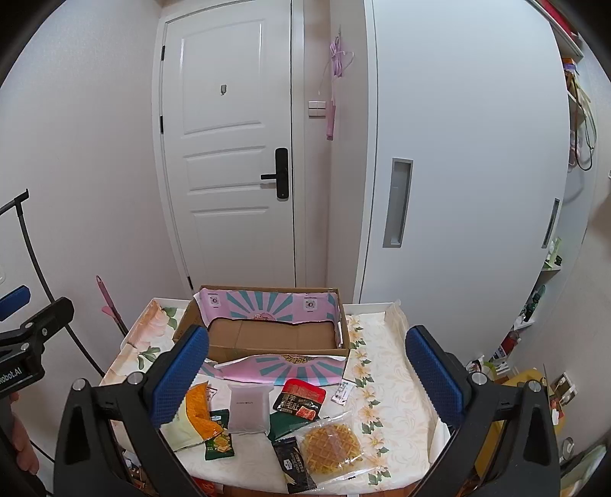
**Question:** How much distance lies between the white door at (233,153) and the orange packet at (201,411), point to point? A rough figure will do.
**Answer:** 1.18 meters

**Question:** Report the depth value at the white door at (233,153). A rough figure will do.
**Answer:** 1.12 meters

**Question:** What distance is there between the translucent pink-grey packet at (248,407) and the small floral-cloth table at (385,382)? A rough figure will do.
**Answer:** 0.26 meters

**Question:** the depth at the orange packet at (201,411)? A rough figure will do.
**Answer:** 0.30 meters

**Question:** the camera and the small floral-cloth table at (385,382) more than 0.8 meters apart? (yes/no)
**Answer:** No

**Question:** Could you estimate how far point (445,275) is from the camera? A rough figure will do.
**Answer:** 0.56 meters

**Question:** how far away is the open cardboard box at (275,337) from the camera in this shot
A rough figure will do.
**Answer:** 0.50 meters

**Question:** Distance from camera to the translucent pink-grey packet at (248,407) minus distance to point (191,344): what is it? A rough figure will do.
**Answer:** 0.23 meters

